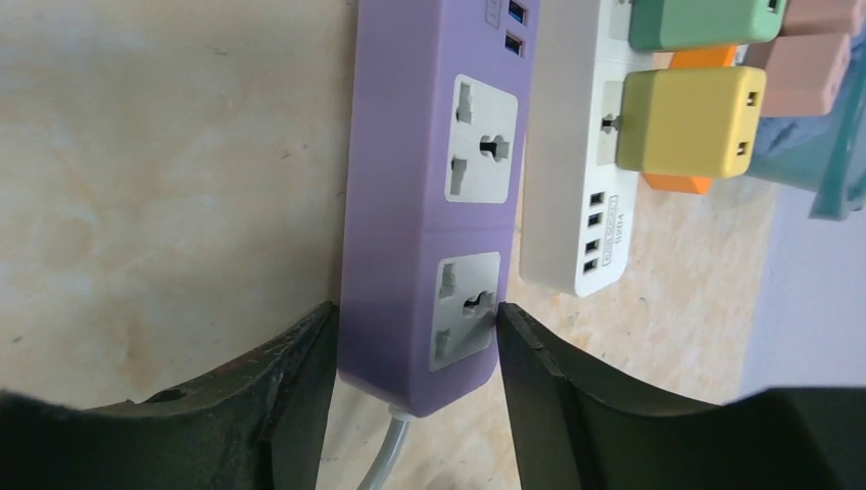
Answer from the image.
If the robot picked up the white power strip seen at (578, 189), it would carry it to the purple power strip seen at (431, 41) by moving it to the left in the frame.
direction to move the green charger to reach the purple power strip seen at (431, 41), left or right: left
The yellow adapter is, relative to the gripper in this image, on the right.
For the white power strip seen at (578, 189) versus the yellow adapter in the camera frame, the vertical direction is down.
